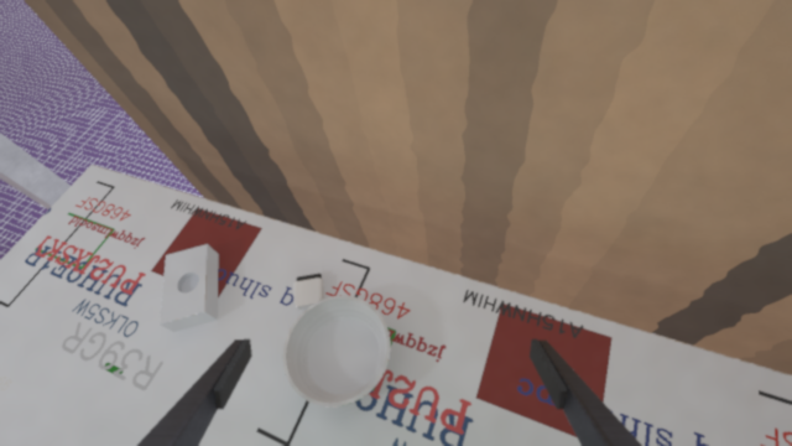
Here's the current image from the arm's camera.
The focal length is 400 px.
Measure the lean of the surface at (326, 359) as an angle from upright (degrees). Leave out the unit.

90

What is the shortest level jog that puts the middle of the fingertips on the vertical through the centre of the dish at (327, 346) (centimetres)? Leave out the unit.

8.5

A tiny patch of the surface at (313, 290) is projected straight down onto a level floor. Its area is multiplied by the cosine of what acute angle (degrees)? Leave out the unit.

2

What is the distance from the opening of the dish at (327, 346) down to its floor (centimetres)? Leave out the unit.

2.5

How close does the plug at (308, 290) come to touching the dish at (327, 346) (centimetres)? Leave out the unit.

1.4

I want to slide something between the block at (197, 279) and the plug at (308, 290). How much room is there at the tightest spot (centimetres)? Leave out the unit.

7.9

